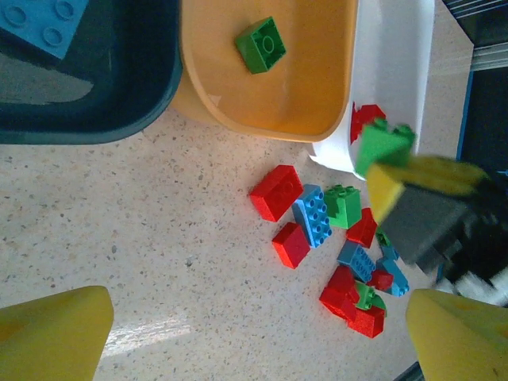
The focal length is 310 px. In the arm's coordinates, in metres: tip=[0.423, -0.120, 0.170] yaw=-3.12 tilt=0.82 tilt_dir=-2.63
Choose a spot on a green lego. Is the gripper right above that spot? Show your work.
Green lego: at (259, 44)
Going straight down, the gripper lands at: (100, 219)
Gap right in the picture ≈ 0.120 m
Gap up in the picture ≈ 0.132 m
Picture right, in the arm's axes = (cos(yaw), sin(yaw)) = (cos(-3.12), sin(-3.12)) = (-1.000, -0.022)
Picture up, in the arm's axes = (-sin(yaw), cos(yaw)) = (0.022, -1.000)
Move = gap right * picture right + gap up * picture up = 0.120 * (-1.000, -0.022) + 0.132 * (0.022, -1.000) = (-0.117, -0.135) m
Target = tip + move = (0.423, -0.120) + (-0.117, -0.135) = (0.306, -0.255) m
Distance to move = sqrt((-0.117)^2 + (-0.135)^2) = 0.179 m
Lined up (within 0.02 m)? 0.179 >= 0.02, so no
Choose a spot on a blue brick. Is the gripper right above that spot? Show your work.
Blue brick: at (309, 208)
Going straight down, the gripper lands at: (100, 219)
Gap right in the picture ≈ 0.200 m
Gap up in the picture ≈ -0.013 m, ignoring height (the point only appears above the landing spot because of the viewpoint)
Picture right, in the arm's axes = (cos(yaw), sin(yaw)) = (cos(-3.12), sin(-3.12)) = (-1.000, -0.022)
Picture up, in the arm's axes = (-sin(yaw), cos(yaw)) = (0.022, -1.000)
Move = gap right * picture right + gap up * picture up = 0.200 * (-1.000, -0.022) + (-0.013) * (0.022, -1.000) = (-0.200, 0.009) m
Target = tip + move = (0.423, -0.120) + (-0.200, 0.009) = (0.223, -0.111) m
Distance to move = sqrt((-0.200)^2 + 0.009^2) = 0.200 m
Lined up (within 0.02 m)? 0.200 >= 0.02, so no
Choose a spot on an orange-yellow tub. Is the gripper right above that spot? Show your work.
Orange-yellow tub: at (291, 102)
Going straight down, the gripper lands at: (100, 219)
Gap right in the picture ≈ 0.172 m
Gap up in the picture ≈ 0.092 m
Picture right, in the arm's axes = (cos(yaw), sin(yaw)) = (cos(-3.12), sin(-3.12)) = (-1.000, -0.022)
Picture up, in the arm's axes = (-sin(yaw), cos(yaw)) = (0.022, -1.000)
Move = gap right * picture right + gap up * picture up = 0.172 * (-1.000, -0.022) + 0.092 * (0.022, -1.000) = (-0.170, -0.096) m
Target = tip + move = (0.423, -0.120) + (-0.170, -0.096) = (0.253, -0.216) m
Distance to move = sqrt((-0.170)^2 + (-0.096)^2) = 0.195 m
Lined up (within 0.02 m)? 0.195 >= 0.02, so no
